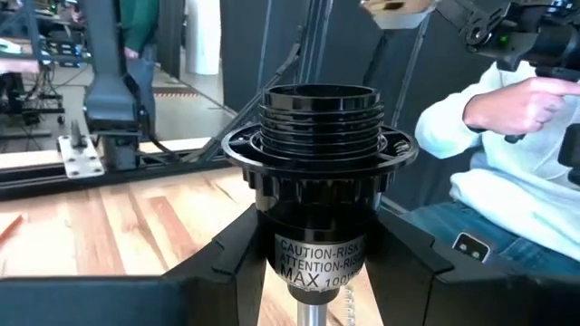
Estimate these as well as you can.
| vertical aim offset for the black socket seen at [316, 155], gripper frame (cm; use signs: + is down) | -3.2 |
| the black socket seen at [316, 155] left-right offset (cm; use signs: + is left) | 0.4 |
| the black socket seen at [316, 155] range from camera (cm) | 7.7 |
